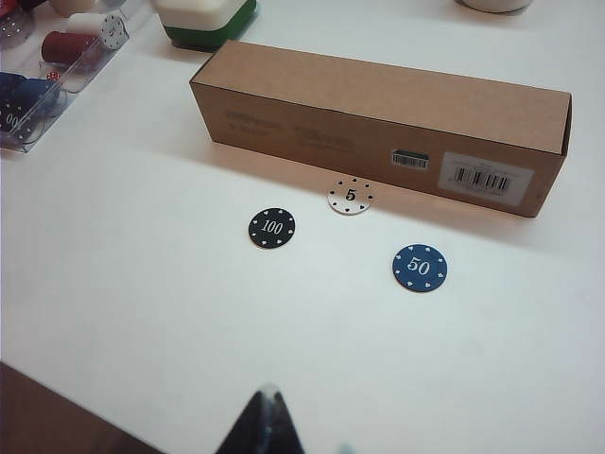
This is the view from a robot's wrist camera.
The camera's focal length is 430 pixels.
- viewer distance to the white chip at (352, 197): 356 mm
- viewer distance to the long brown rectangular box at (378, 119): 313 mm
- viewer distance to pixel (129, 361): 300 mm
